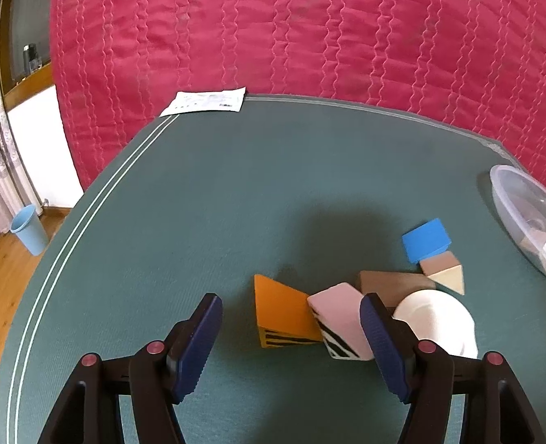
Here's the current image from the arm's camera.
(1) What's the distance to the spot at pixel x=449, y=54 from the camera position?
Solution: 34.3 centimeters
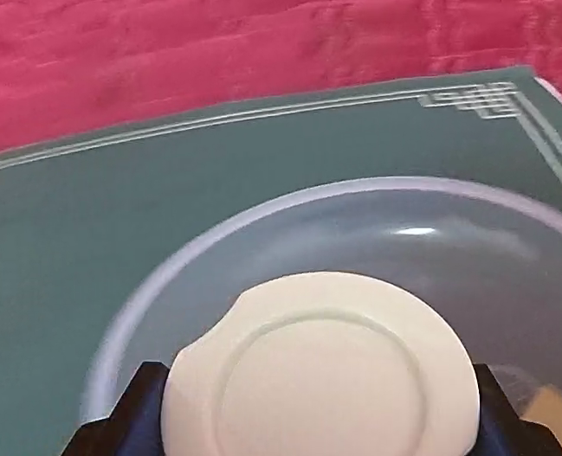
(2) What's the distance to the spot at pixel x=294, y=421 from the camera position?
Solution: 10.3 centimeters
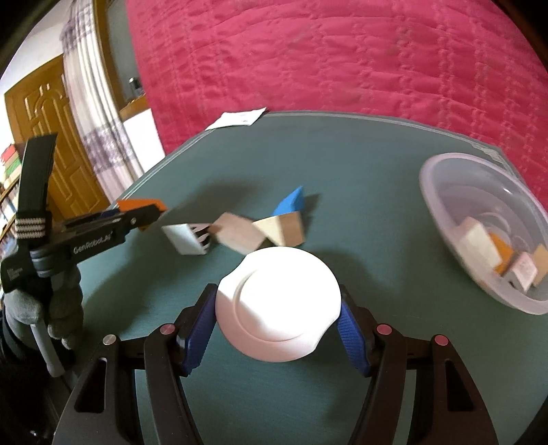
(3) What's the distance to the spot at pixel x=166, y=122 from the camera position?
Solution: 68.9 centimeters
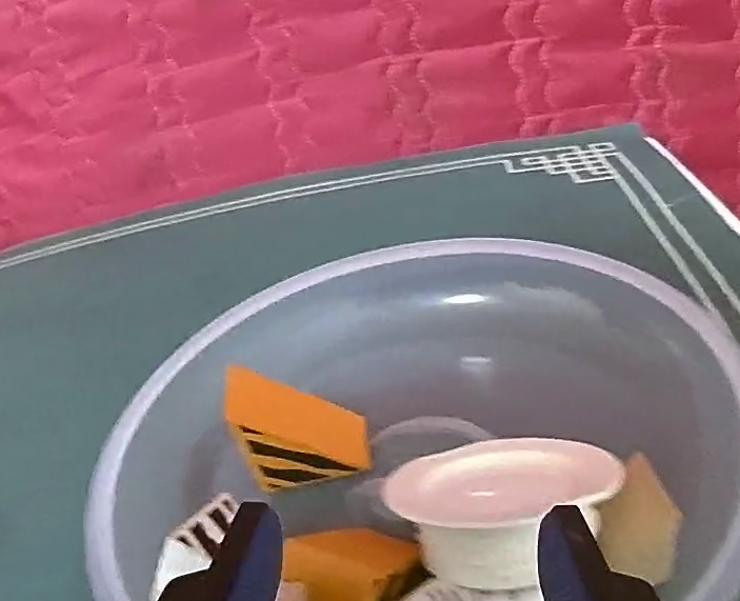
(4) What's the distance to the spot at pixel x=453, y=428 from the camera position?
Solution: 23.4 centimeters
